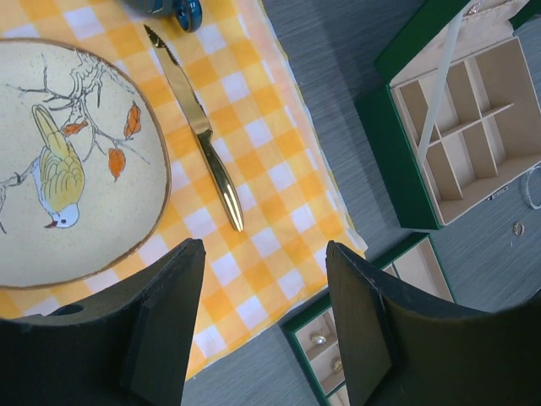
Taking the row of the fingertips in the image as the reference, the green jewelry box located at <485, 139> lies above it.
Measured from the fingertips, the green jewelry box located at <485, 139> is 41.9 centimetres away.
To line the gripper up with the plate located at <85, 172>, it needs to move 15.6 centimetres to the left.
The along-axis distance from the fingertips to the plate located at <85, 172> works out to 12.4 centimetres.
